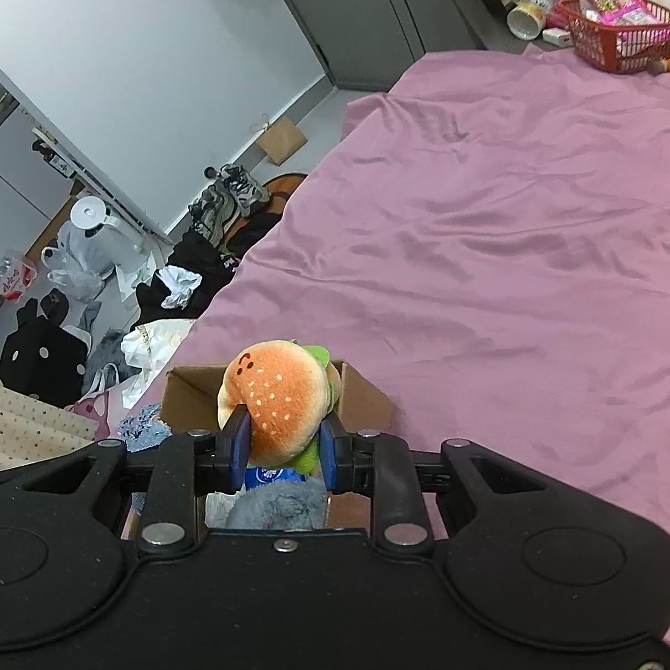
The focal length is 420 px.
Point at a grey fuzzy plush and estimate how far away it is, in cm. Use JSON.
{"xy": [278, 506], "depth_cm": 23.3}
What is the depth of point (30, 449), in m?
0.614
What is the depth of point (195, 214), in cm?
126.6
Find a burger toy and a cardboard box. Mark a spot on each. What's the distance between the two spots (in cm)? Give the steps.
Burger toy: pixel (288, 384), depth ≈ 13.1 cm
Cardboard box: pixel (192, 386), depth ≈ 33.4 cm
Gap in the image plane ≈ 8.6 cm
Depth gap = 33.4 − 13.1 = 20.3 cm
Distance = √(gap in the image plane² + depth gap²) = √(8.6² + 20.3²) = 22.0 cm
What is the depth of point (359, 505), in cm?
22.8
